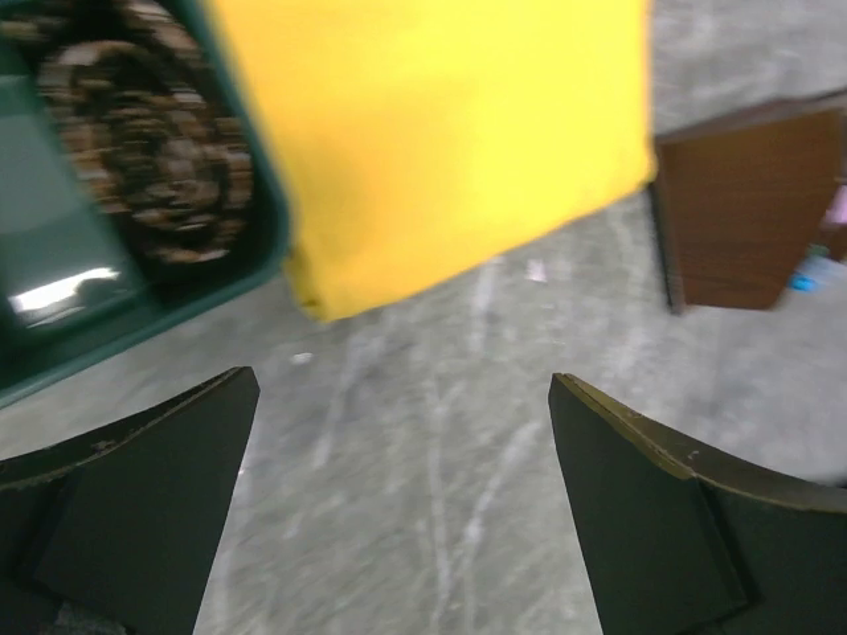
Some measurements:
The dark brown wooden desk organiser at column 745, row 185 sideways from the fingers: how far in millimeters? Digits only. Count left as positive.
=> -220
Distance the end effector must still advance to come level with the dark brown wooden desk organiser at column 745, row 185 in millimeters? Digits only.
=> 210
